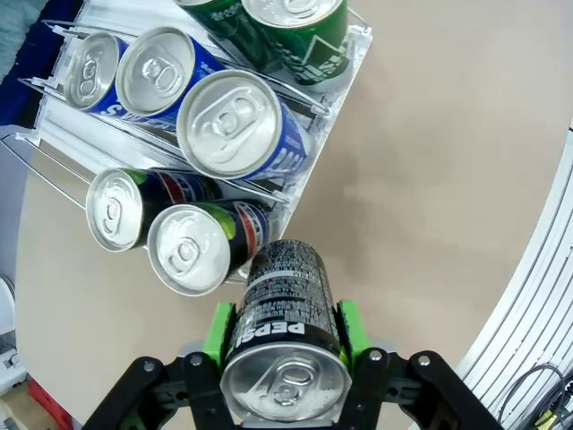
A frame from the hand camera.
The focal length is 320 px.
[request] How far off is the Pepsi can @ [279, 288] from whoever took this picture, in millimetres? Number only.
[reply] 137
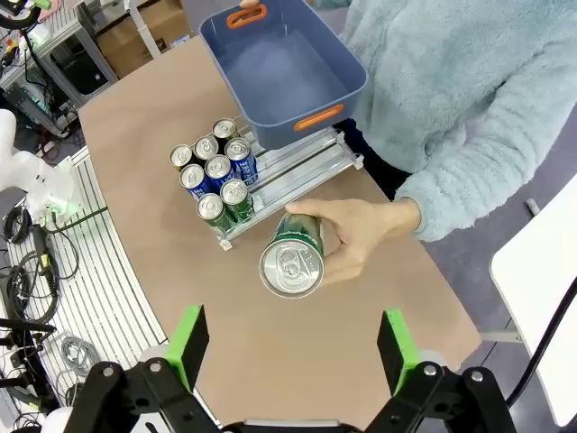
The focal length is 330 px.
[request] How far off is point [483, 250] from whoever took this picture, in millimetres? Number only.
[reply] 1567
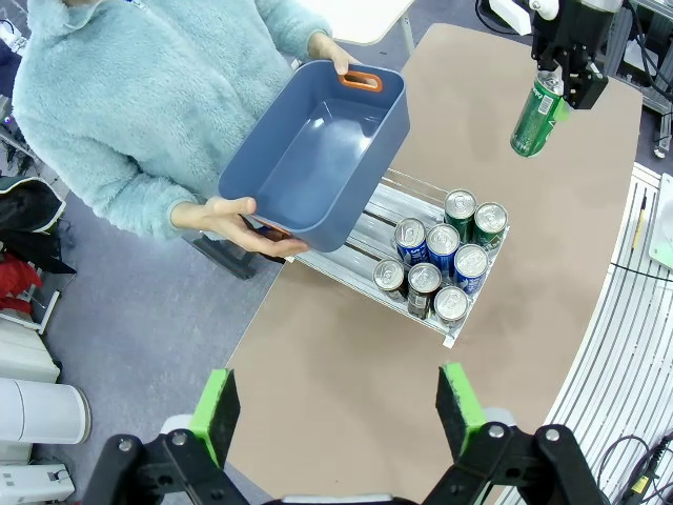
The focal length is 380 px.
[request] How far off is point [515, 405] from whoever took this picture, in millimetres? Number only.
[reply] 579
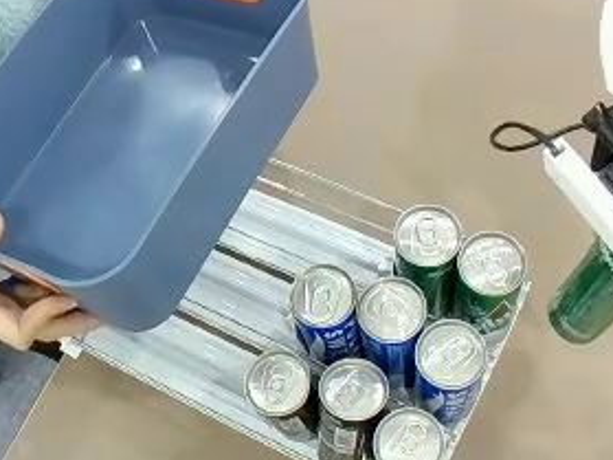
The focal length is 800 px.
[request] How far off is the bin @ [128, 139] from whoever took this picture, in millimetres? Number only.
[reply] 621
